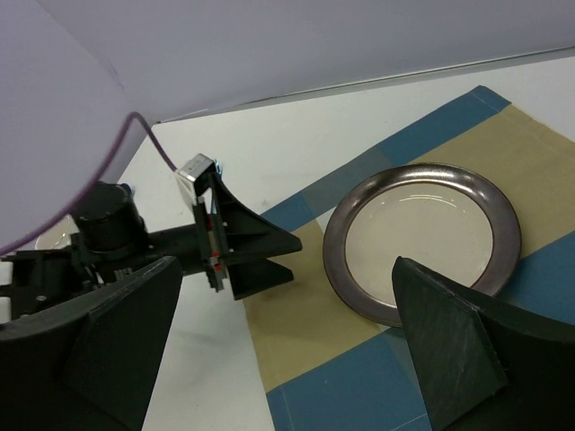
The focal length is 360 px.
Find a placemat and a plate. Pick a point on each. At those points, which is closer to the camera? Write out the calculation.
Placemat: at (336, 370), depth ≈ 39.9 cm
Plate: at (434, 215), depth ≈ 44.2 cm
Comparison: 39.9 < 44.2
Answer: placemat
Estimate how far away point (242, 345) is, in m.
0.472
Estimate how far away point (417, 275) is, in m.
0.119
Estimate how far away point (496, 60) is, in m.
0.560
